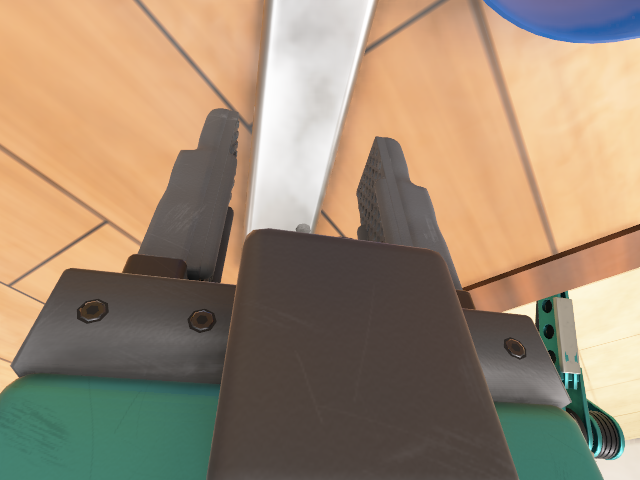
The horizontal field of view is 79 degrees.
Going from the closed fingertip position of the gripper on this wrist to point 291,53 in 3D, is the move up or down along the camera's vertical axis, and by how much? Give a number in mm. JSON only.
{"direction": "up", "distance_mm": 54}

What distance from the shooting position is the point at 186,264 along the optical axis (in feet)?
0.288

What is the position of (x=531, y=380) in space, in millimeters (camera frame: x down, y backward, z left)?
(27, -73, -40)

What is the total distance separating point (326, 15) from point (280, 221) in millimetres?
126

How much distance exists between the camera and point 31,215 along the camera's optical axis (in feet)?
0.883

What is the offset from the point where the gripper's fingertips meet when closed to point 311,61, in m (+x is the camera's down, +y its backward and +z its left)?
(-0.051, -0.031, -0.003)

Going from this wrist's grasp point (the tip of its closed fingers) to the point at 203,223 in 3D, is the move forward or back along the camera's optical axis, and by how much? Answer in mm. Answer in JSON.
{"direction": "back", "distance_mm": 56}

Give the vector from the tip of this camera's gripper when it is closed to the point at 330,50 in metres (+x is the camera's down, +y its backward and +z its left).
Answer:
(-0.055, -0.027, -0.012)

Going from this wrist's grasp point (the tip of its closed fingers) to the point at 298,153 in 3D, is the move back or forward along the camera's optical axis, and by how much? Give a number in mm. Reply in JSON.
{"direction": "forward", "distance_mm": 67}

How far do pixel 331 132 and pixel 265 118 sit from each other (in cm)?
3.6

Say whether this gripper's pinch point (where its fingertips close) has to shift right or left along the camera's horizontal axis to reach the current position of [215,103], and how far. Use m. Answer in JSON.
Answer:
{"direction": "left", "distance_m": 0.051}

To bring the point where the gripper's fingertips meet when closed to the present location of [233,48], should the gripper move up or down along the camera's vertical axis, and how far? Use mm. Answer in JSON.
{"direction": "up", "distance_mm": 62}

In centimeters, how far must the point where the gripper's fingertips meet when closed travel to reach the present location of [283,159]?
7.2

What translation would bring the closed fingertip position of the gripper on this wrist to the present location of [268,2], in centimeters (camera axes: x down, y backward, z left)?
(-6.9, -1.4, 1.5)

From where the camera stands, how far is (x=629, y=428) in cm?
292.8

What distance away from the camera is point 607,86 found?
0.699ft

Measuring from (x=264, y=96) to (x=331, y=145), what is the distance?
0.045 meters

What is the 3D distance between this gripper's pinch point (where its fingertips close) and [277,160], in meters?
0.073

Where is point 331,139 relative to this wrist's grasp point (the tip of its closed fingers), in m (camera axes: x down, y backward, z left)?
(-0.022, -0.061, -0.013)

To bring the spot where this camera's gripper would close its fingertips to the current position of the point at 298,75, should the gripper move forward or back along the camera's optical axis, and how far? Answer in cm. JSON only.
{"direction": "forward", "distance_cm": 3.5}
